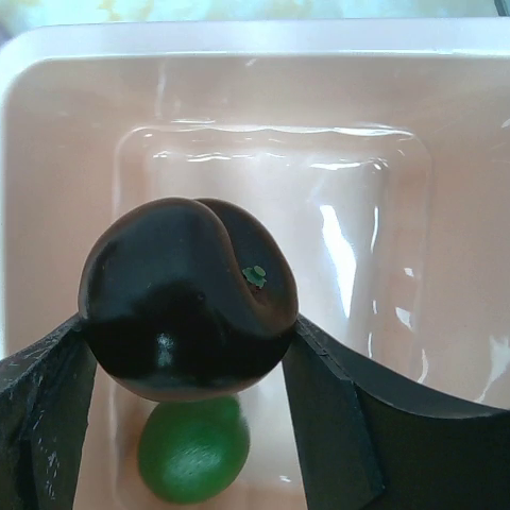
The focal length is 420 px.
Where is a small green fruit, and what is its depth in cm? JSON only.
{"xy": [192, 452], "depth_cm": 24.8}
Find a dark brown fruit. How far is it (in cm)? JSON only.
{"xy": [183, 298], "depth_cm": 10.7}
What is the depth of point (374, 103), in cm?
19.6
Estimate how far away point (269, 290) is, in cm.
12.0
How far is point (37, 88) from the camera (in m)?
0.162
